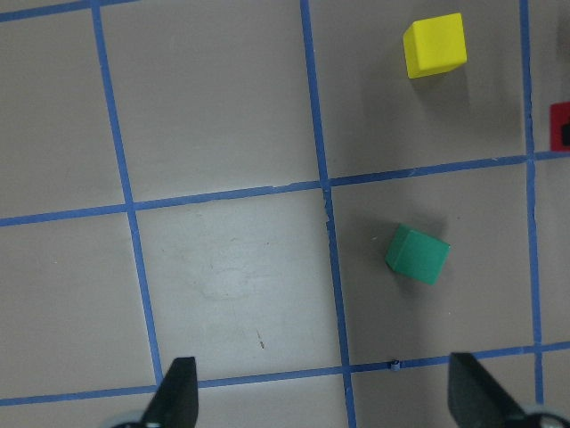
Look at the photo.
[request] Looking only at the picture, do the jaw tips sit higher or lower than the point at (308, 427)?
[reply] higher
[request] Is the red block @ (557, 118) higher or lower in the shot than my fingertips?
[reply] higher
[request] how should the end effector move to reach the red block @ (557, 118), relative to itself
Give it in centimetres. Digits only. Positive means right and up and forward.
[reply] (24.7, 12.4, 25.6)
